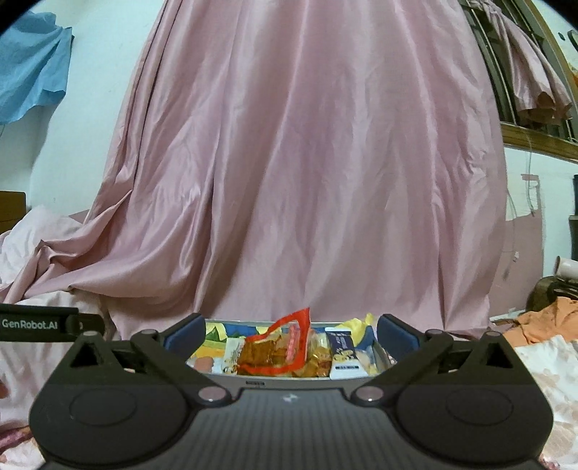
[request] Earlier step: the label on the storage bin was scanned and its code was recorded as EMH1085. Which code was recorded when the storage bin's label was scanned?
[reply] The recorded code was EMH1085.
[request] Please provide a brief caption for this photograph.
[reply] Packaged items in a bin before pink drapery
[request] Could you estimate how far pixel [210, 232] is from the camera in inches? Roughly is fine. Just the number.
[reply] 21
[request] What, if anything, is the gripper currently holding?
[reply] Nothing
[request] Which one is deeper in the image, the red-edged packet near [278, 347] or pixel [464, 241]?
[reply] pixel [464, 241]
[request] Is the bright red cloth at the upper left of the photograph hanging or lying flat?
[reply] It is hanging, but it is blue, not red.
